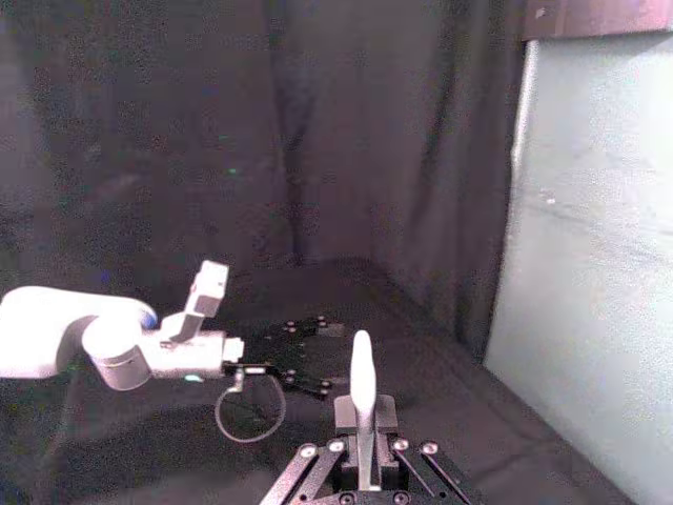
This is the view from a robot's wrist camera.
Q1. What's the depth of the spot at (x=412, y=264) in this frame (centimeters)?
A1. I'd estimate 105.2 centimeters.

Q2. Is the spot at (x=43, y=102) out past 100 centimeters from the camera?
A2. No.

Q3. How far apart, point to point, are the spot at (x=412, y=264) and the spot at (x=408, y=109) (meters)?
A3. 0.379 meters or so.

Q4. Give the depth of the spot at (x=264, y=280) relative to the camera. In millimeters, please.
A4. Somewhere near 955 millimeters.

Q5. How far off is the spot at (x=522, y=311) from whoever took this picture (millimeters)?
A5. It's about 980 millimeters away.

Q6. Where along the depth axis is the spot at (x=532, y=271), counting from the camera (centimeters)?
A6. I'd estimate 93.1 centimeters.

